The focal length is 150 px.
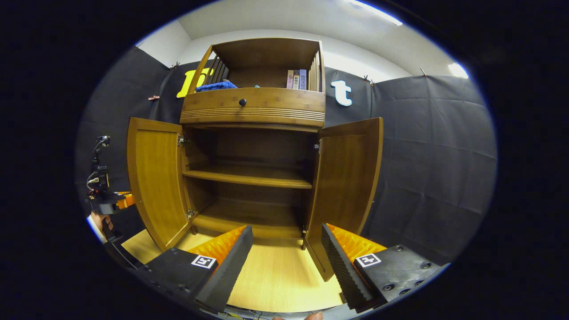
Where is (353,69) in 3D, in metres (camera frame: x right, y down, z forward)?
(0.690, -1.090, 1.025)

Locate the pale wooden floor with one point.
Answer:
[275, 280]

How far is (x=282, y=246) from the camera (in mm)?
576

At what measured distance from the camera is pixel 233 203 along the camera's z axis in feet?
2.70

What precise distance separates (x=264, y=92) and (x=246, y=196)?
697 millimetres

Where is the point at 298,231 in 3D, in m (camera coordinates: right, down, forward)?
(0.059, 0.354, 0.588)

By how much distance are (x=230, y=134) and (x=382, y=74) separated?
1.76 metres

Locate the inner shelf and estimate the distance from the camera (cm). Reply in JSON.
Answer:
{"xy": [249, 175], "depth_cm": 57.0}

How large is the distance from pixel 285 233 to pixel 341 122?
979mm

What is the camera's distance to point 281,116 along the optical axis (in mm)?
450

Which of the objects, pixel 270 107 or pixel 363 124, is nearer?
pixel 363 124

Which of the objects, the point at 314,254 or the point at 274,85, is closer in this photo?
the point at 314,254

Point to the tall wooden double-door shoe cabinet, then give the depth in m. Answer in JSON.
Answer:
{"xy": [253, 146], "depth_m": 0.838}

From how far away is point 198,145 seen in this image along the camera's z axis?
0.60 meters

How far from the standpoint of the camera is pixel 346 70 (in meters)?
1.02

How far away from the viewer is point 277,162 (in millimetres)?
857

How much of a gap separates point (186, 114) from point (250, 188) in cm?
61.3

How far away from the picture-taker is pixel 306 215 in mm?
536

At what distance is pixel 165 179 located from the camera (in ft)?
1.24

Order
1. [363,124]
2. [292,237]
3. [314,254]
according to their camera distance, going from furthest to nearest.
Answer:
1. [292,237]
2. [314,254]
3. [363,124]
